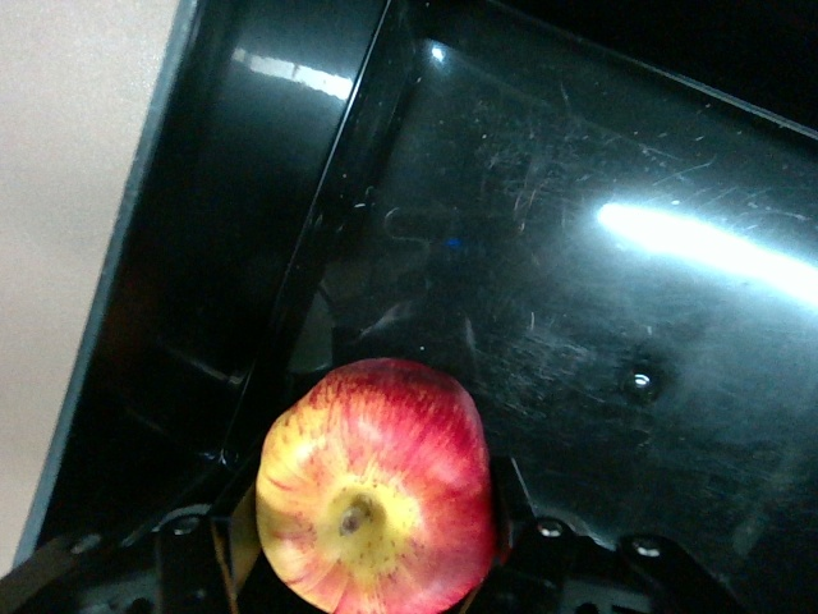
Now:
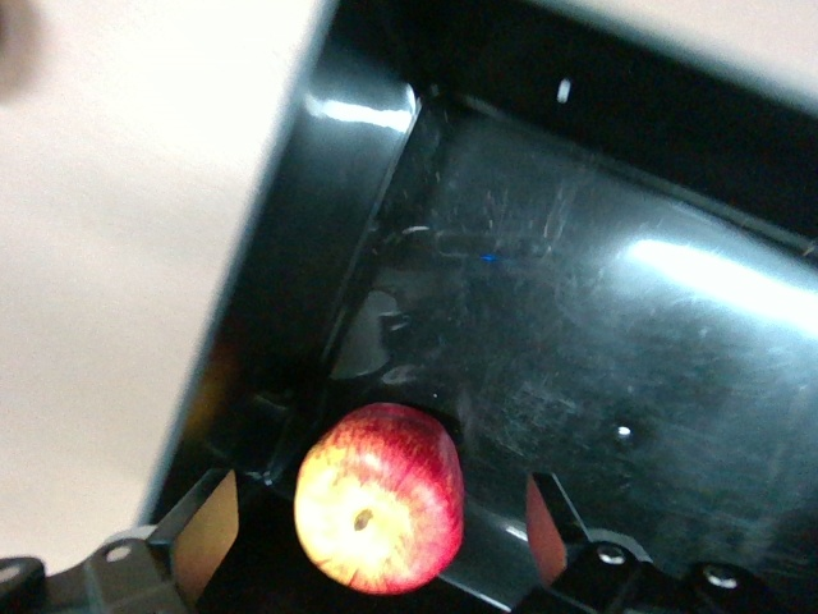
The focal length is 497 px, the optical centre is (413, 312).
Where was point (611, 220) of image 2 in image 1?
[626, 128]
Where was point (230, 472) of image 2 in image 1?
on the gripper
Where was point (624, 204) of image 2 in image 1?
[641, 107]
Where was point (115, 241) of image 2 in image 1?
[13, 175]
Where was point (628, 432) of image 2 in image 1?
[647, 381]
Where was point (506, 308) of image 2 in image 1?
[504, 240]
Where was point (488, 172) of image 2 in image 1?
[479, 72]
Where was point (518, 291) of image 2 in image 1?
[517, 217]
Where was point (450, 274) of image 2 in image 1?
[435, 200]
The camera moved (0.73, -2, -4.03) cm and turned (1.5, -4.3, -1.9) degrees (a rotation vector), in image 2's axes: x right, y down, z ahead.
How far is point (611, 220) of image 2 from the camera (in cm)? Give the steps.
Same point in image 1: (626, 128)
Lens distortion: small
Without the rotation = (626, 128) rotated by (-1.5, 4.3, 1.9) degrees = (675, 144)
Shift in y = 144 − 220 = -76 px
Pixels from centre = 144 − 312 = -168 px
Depth = (focal length × move down − pixels from centre × move ahead) ÷ shift = (497 × (-2) − (-168) × (-4.03)) ÷ (-76) = (-994 − 677.04) ÷ (-76) = -1671.04 ÷ (-76) = 22.0 cm
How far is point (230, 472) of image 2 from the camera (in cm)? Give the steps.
Same point in image 1: it moves with the camera, so can't triangulate
Depth ≈ 14.8 cm
